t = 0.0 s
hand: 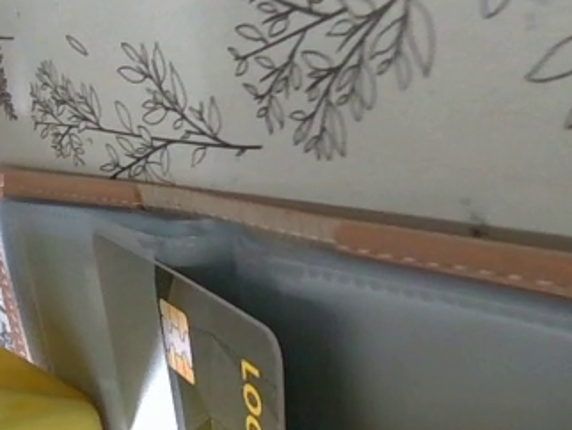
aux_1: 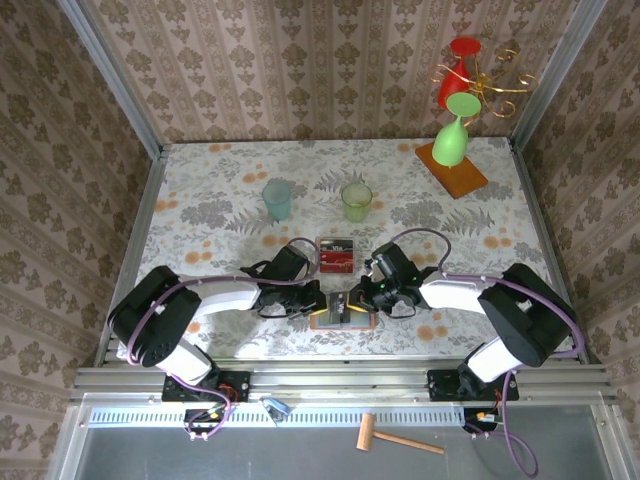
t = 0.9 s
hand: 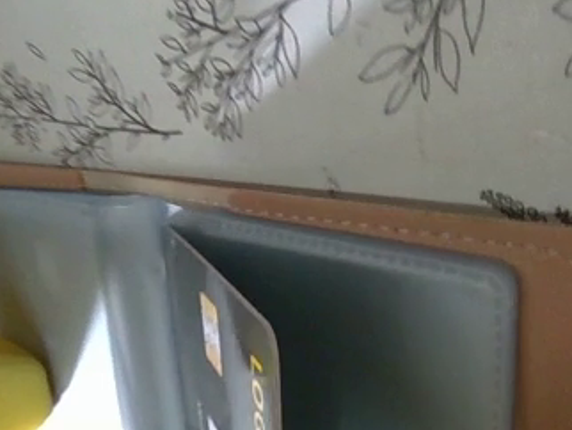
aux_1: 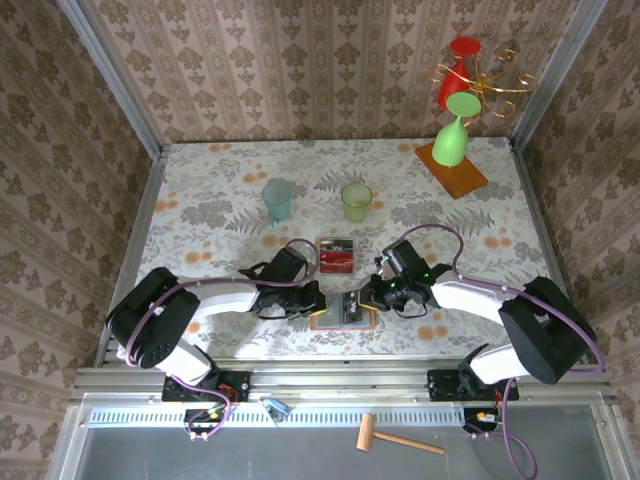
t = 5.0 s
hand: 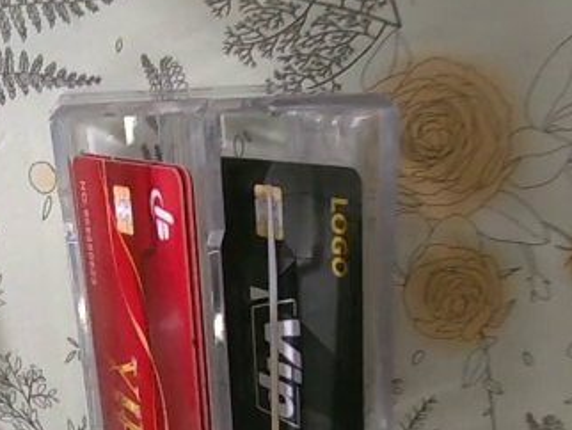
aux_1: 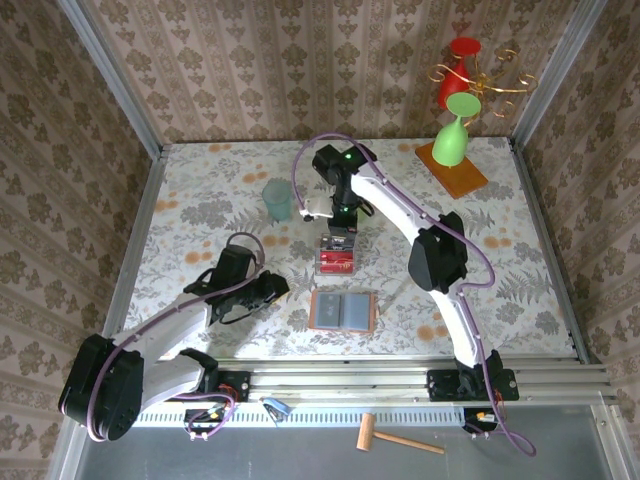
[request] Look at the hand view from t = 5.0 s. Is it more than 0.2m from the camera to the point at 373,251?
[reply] No
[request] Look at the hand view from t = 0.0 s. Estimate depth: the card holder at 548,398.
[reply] Approx. 0.072m
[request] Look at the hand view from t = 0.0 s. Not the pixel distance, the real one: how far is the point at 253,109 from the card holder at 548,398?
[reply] Approx. 0.051m
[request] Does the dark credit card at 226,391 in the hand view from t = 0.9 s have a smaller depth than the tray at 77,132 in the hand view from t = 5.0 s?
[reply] Yes
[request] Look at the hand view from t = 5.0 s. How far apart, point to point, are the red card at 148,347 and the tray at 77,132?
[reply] Approx. 0.060m
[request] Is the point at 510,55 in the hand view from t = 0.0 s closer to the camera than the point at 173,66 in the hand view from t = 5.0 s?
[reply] Yes
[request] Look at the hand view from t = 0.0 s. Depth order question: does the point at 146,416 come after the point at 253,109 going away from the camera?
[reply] Yes
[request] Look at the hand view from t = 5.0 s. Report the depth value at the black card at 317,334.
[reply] Approx. 0.139m
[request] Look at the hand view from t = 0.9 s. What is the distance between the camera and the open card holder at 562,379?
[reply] Approx. 0.082m
